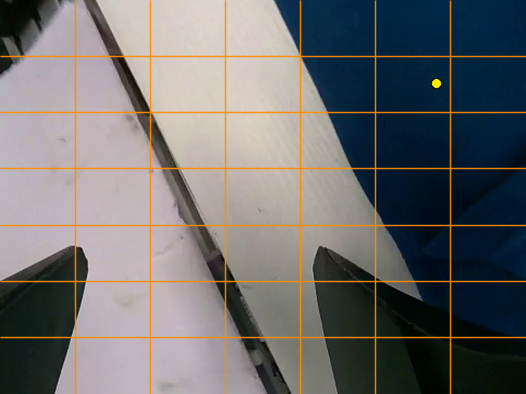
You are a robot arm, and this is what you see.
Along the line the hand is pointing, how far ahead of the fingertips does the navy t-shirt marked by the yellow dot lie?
~68 mm.

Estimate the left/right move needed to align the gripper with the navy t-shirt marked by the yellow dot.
95 mm to the right.

